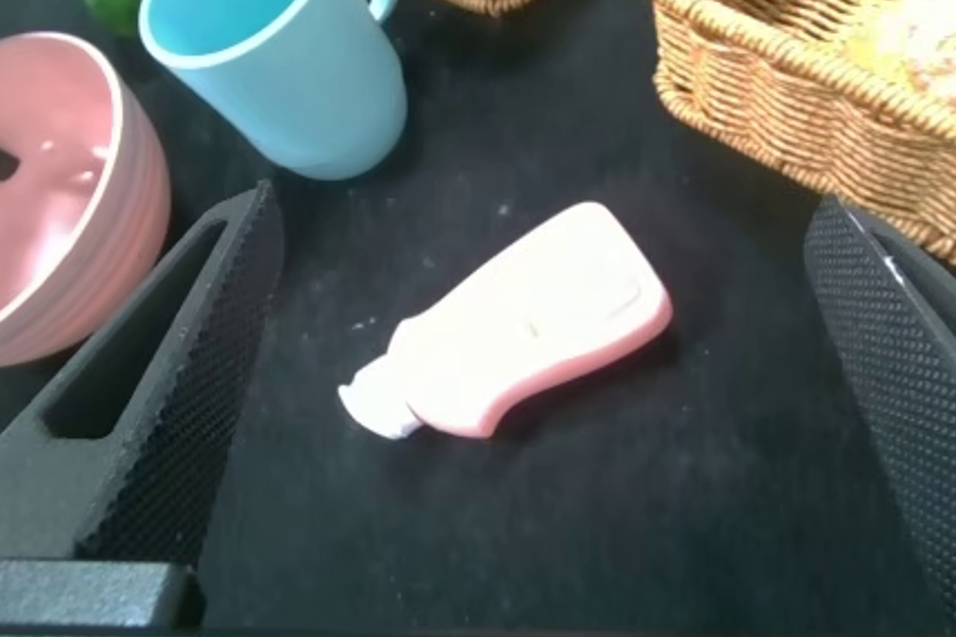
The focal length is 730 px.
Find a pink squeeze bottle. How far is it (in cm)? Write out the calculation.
Pixel: (562, 306)
Endpoints: (372, 431), (641, 252)
Apparent size = √((641 − 372)² + (431 − 252)²) = 323 px
Actual size ≈ 11.1 cm
Depth = focal length × actual size ÷ apparent size = 730 × 11.1 ÷ 323 = 25.1 cm
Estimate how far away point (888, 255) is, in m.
0.110
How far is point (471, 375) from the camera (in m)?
0.242
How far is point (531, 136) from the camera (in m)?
0.309
